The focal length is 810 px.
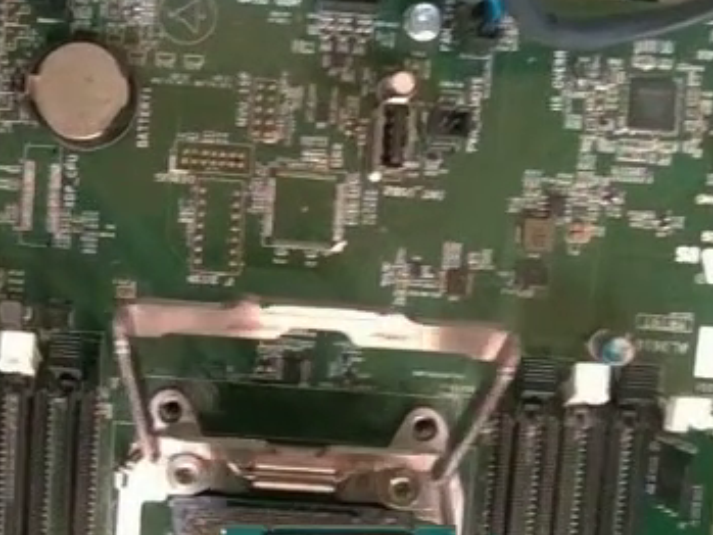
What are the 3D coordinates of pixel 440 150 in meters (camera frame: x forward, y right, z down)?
(0.182, 0.018, -0.026)

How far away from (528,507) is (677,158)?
0.278 ft

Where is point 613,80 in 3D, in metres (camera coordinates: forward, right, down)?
(0.186, 0.057, -0.041)

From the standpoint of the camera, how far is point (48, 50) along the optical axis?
0.17 meters

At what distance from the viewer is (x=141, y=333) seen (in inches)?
6.83

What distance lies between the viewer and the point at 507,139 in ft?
0.60

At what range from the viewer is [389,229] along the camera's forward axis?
0.18m

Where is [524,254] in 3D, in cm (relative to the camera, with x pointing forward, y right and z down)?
(18.4, 3.7, -0.3)

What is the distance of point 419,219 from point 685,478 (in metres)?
0.08

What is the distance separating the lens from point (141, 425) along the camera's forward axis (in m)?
0.17

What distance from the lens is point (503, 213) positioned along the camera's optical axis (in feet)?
0.60

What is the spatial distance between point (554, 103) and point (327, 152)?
51 millimetres

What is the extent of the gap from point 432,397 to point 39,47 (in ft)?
0.38

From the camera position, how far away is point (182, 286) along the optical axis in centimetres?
17.6

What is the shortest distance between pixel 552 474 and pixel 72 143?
128 millimetres

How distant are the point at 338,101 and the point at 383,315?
4.8cm

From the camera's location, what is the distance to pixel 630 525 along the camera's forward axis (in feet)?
0.59

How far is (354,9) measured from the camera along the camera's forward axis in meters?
0.18
